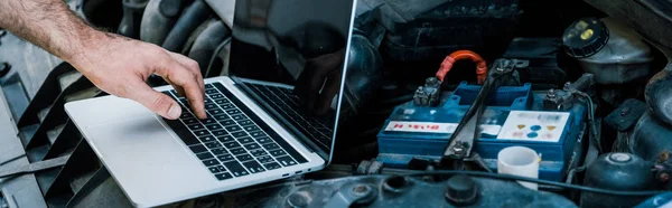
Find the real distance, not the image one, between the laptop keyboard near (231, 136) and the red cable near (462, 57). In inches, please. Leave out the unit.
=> 12.8
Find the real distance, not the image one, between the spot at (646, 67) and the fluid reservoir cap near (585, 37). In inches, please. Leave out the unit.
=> 3.5
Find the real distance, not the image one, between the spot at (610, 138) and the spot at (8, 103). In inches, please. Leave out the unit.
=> 44.3
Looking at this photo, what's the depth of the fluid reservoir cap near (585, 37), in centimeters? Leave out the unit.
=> 156.3
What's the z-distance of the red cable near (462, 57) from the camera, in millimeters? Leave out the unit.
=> 1595
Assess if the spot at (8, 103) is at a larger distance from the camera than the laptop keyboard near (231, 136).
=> Yes
